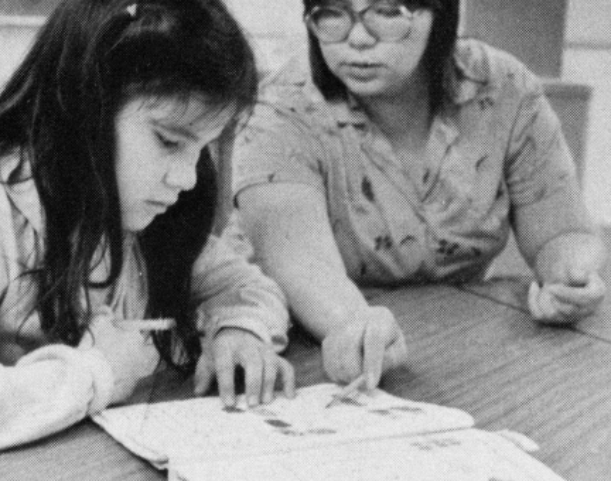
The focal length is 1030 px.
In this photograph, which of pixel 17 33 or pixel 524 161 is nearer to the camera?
pixel 524 161

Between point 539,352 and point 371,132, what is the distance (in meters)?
0.50

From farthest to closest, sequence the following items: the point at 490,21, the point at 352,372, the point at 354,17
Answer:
the point at 490,21, the point at 354,17, the point at 352,372

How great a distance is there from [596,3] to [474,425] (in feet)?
11.8

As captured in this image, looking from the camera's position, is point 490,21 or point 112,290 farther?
point 490,21

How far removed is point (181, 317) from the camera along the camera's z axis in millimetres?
1301

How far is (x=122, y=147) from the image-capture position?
1.12m

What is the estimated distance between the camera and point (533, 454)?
1.01 m

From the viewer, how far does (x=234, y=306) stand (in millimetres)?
1298

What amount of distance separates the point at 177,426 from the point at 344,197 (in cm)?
75

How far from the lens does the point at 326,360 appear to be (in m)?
1.22

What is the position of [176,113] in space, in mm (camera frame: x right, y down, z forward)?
(-140, -137, 1106)

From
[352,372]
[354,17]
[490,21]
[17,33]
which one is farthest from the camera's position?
[17,33]

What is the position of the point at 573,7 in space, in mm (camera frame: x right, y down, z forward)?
(1115, -970, 4331)

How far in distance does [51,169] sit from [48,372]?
0.79 ft

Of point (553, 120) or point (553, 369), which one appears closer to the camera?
point (553, 369)

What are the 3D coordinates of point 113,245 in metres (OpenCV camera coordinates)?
(-0.22, 0.01, 1.19)

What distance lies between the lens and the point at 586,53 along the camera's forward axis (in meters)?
4.40

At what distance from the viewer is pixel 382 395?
1143mm

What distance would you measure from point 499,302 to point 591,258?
0.16 m

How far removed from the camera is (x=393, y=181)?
5.56ft

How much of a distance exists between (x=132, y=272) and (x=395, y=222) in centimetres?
54

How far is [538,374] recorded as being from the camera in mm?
1267
